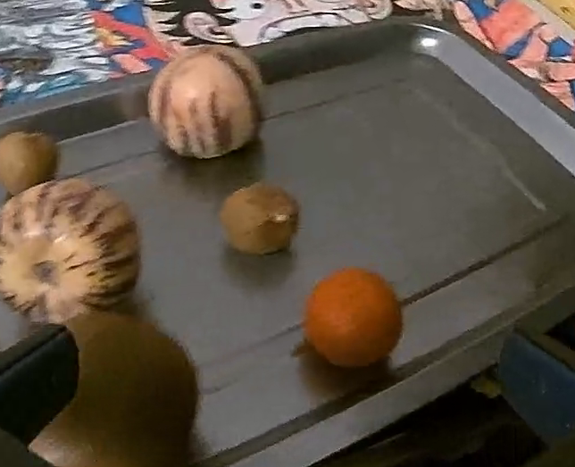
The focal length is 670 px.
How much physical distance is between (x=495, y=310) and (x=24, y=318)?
181 mm

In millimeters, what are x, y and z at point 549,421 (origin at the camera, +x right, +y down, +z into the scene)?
(48, 36, 112)

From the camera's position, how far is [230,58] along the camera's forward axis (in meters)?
0.273

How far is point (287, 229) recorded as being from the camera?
25.1 cm

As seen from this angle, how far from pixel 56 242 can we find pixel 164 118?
93 millimetres

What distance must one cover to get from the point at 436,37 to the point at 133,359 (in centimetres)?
27.6

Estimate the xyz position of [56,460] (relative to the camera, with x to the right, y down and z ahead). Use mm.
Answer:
(-58, 59, 155)

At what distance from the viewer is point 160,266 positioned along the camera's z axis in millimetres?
254

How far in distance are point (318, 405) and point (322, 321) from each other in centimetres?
3.1

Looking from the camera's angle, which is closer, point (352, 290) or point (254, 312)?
point (352, 290)

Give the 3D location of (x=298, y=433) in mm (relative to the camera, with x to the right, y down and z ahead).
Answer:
(3, 62, 200)

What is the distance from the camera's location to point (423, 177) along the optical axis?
0.988 feet

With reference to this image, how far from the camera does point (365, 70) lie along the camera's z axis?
0.350m

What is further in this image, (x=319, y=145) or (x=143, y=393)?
(x=319, y=145)

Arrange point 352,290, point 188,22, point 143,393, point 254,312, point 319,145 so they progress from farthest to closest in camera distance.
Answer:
1. point 188,22
2. point 319,145
3. point 254,312
4. point 352,290
5. point 143,393

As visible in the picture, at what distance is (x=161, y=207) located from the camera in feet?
0.895

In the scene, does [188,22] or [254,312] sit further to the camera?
[188,22]

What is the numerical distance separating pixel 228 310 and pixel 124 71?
15.6 centimetres

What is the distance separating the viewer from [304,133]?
0.313m

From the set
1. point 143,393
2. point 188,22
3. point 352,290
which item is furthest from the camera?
point 188,22

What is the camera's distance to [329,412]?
0.728 ft

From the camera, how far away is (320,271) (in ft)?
0.857

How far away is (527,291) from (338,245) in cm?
8.2
